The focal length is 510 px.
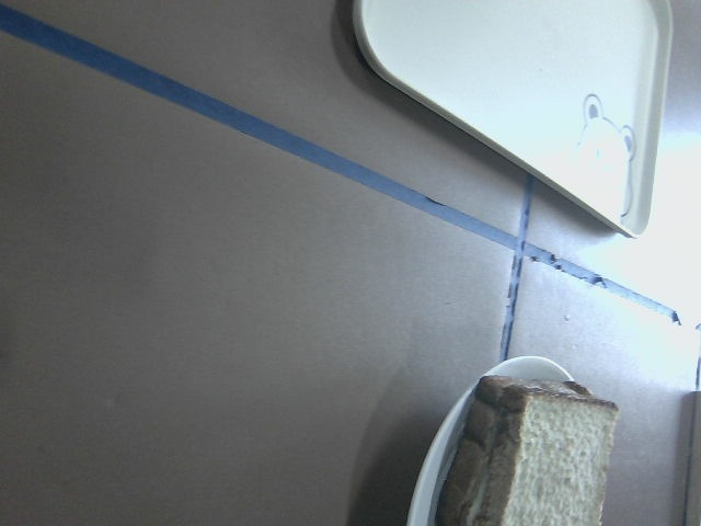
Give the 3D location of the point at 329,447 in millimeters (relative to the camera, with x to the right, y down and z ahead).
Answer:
(-12, 100, 278)

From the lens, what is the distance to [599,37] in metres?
0.47

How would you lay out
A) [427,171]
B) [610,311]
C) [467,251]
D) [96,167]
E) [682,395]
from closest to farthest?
[96,167] → [427,171] → [467,251] → [610,311] → [682,395]

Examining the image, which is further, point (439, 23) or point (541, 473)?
point (439, 23)

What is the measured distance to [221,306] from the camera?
241mm

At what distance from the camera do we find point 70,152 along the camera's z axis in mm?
203

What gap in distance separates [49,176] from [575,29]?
0.43 metres

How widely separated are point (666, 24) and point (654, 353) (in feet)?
1.17

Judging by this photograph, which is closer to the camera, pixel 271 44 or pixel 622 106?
pixel 271 44

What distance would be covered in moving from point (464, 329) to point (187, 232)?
0.20 metres

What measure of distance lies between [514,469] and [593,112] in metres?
0.34

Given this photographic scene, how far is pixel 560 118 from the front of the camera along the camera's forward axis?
1.397 feet

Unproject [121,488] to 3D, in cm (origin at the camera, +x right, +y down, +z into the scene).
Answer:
(-9.6, 9.3, 21.2)

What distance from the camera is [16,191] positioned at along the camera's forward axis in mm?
191

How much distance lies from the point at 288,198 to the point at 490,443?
180 mm

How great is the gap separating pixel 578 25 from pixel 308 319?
1.217ft

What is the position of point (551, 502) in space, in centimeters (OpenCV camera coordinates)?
(11.9, 14.0, 30.0)

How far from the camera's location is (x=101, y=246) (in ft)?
0.69

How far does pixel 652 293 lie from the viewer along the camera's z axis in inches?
21.14

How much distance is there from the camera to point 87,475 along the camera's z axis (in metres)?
0.20

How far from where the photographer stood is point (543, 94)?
1.349ft

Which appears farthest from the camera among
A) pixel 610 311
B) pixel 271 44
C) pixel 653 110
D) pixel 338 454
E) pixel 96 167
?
pixel 653 110

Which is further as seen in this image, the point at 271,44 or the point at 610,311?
the point at 610,311
